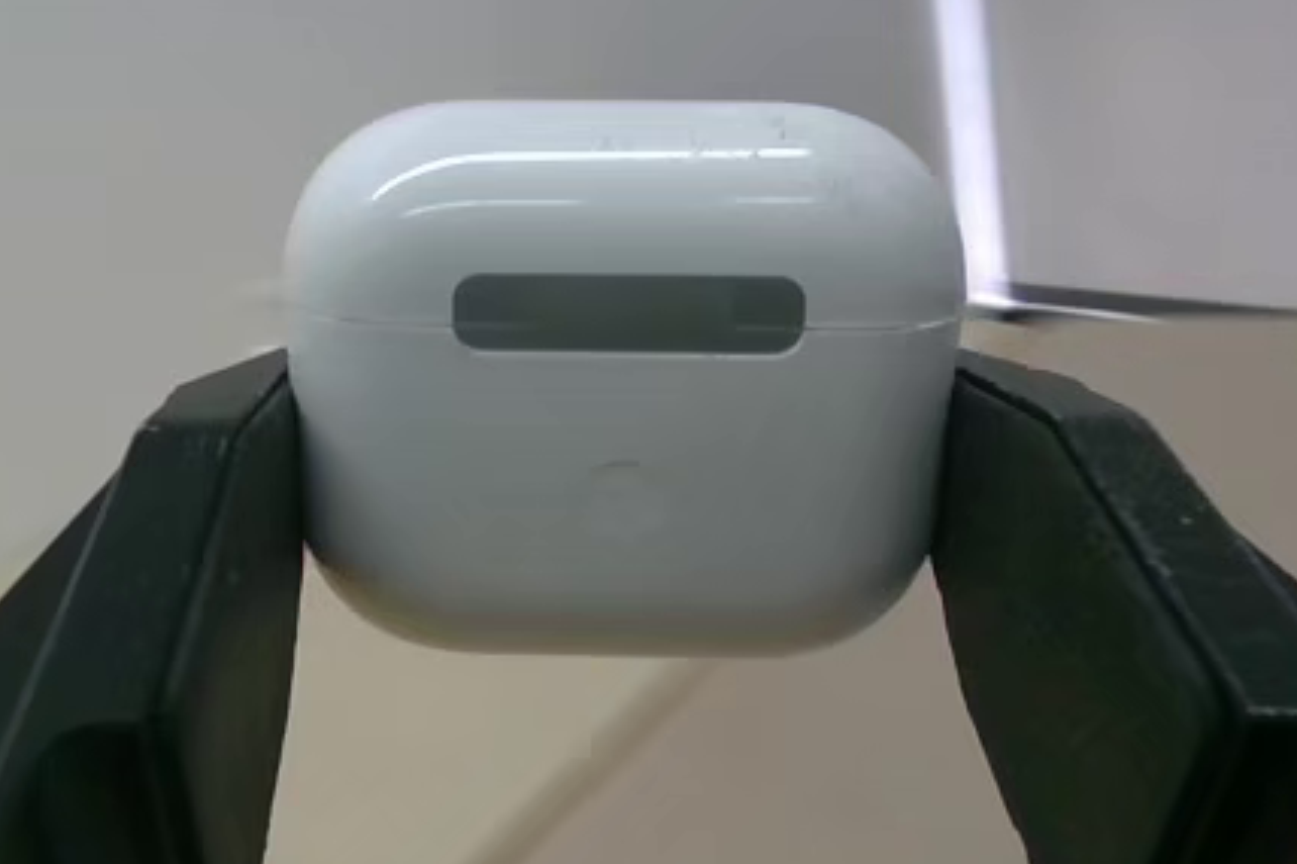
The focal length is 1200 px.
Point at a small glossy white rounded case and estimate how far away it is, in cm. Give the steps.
Pixel: (625, 350)
Edge pixels: (292, 377), (950, 377)
Apparent span = 950 - 292 = 658 px
Actual span ≈ 4.7 cm
Depth = focal length × actual span / apparent span = 1200 × 4.7 / 658 = 8.6 cm
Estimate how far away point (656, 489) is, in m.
0.085
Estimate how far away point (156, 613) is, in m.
0.063
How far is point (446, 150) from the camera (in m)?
0.084
